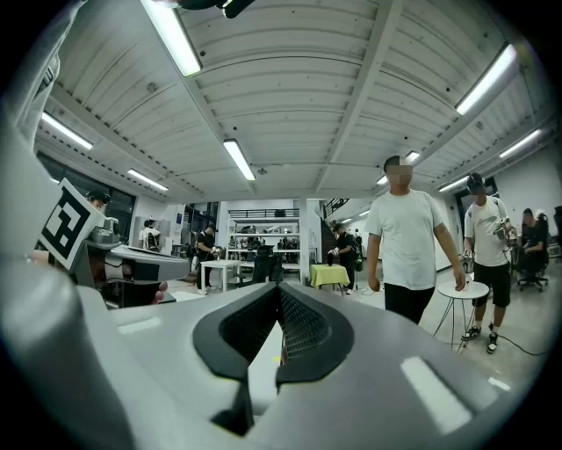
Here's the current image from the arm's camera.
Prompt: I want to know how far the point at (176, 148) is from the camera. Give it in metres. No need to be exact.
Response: 2.1 meters

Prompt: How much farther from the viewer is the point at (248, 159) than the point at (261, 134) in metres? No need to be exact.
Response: 0.7 meters

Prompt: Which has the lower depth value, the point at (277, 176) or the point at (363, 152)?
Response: the point at (363, 152)

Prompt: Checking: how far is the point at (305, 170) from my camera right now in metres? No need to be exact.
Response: 3.1 meters

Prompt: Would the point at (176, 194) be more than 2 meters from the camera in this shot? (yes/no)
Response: yes

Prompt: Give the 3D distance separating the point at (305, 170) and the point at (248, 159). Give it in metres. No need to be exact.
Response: 1.4 meters

